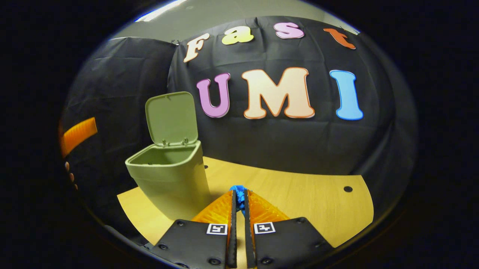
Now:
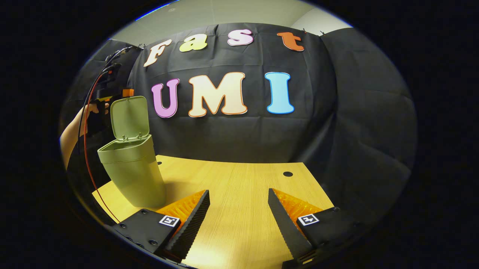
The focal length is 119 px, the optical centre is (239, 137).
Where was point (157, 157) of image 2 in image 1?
[204, 159]
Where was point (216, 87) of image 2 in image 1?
[276, 84]
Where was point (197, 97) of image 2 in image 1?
[254, 95]
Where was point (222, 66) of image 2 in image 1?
[278, 60]
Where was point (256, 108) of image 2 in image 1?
[324, 111]
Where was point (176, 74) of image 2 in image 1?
[224, 69]
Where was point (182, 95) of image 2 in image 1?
[235, 92]
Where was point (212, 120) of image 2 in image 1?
[273, 123]
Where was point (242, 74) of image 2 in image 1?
[305, 71]
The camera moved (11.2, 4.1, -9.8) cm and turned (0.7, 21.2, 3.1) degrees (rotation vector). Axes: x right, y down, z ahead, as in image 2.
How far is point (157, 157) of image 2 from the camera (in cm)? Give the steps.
Same point in image 1: (204, 159)
Lens distortion: too large to triangulate
Depth by eye ≈ 81.4 cm
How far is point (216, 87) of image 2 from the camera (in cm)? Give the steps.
Same point in image 1: (276, 84)
Lens distortion: too large to triangulate
Depth by eye ≈ 67.4 cm
